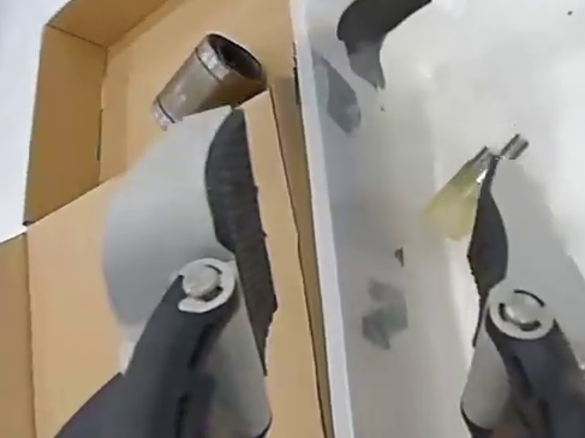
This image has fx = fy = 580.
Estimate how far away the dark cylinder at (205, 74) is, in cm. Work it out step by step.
Actual size ≈ 6.9 cm
Opposite edges: (164, 86), (257, 60)
Size in the image = √((257 - 164)² + (86 - 60)²) = 97 px
Distance = focal length × actual size / size in the image = 580 × 6.9 / 97 = 41.3 cm
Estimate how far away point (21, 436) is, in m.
0.414
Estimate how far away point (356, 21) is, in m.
0.292
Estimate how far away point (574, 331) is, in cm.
9.1
